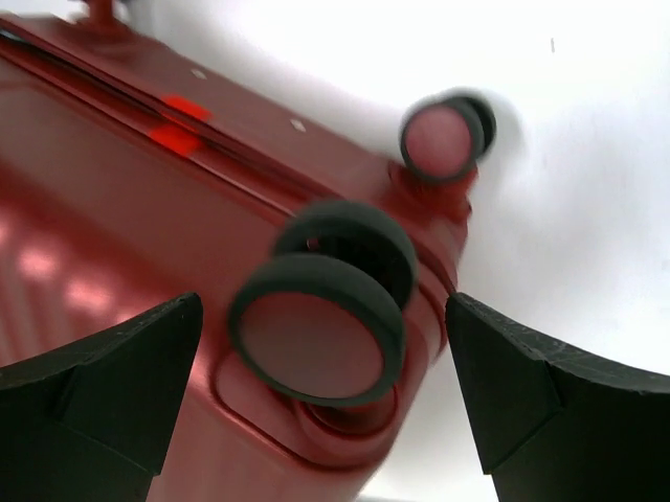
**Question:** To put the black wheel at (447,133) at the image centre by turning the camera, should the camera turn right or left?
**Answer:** right

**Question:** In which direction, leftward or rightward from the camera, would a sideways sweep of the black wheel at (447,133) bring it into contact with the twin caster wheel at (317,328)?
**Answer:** leftward

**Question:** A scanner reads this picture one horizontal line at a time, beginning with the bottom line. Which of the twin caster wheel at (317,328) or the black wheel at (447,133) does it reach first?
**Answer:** the twin caster wheel

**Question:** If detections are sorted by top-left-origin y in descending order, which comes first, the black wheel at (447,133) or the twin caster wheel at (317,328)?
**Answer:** the twin caster wheel

